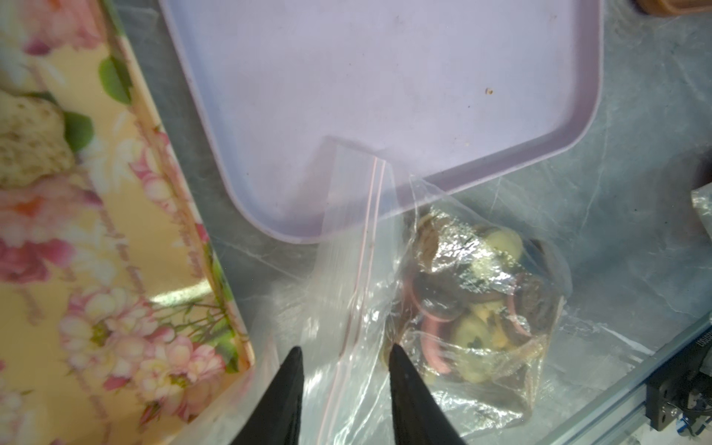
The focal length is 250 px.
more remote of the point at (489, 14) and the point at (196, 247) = The point at (489, 14)
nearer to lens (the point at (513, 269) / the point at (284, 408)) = The point at (284, 408)
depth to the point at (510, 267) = 14.2 centimeters
